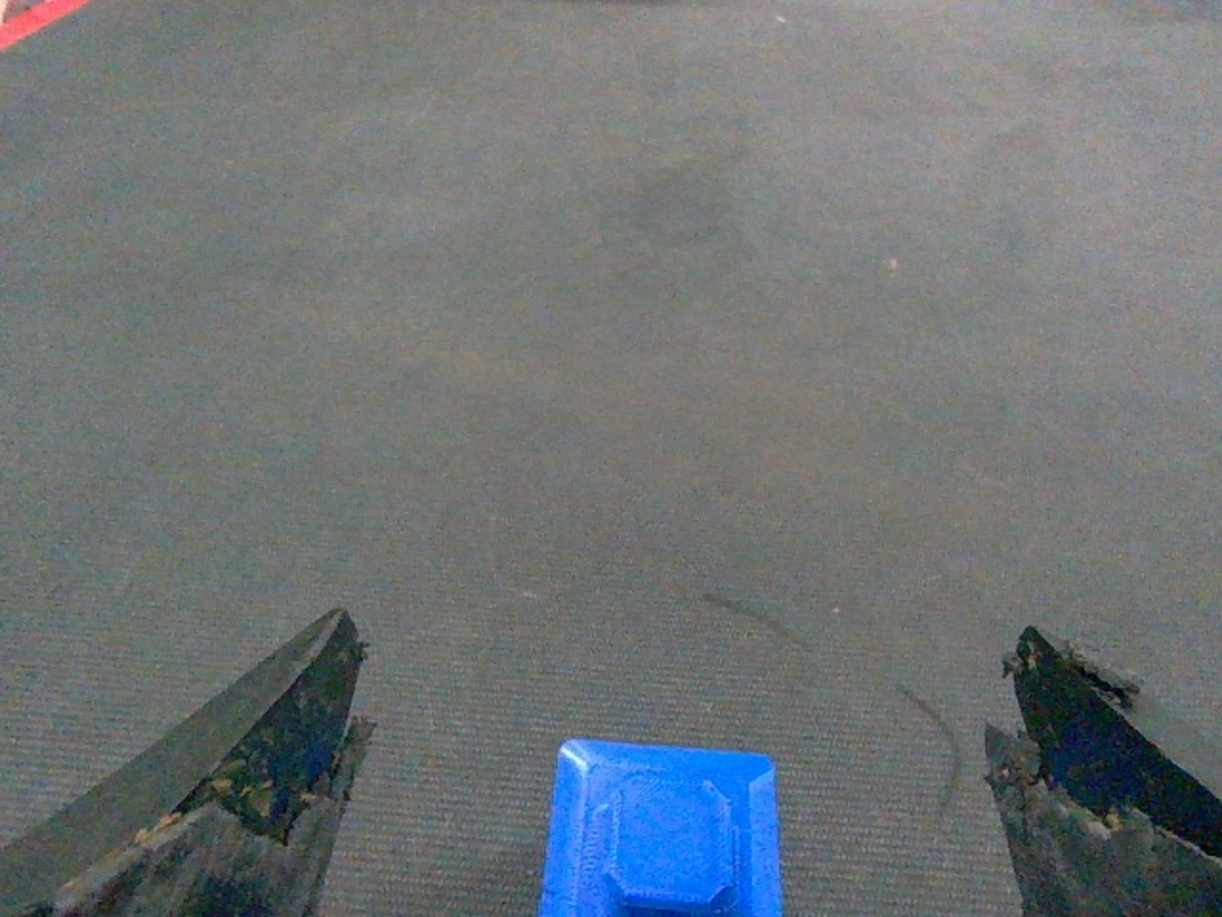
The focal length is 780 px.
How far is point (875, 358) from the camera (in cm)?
37.8
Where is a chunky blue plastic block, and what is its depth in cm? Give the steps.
Position in the image: (669, 831)
Opposite edges: (552, 828), (778, 828)
Size in pixels = 778 - 552 = 226 px
Real size: about 4.1 cm
Depth = focal length * real size / size in pixels = 780 * 4.1 / 226 = 14.2 cm
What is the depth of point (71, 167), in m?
0.485
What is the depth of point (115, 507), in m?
0.294
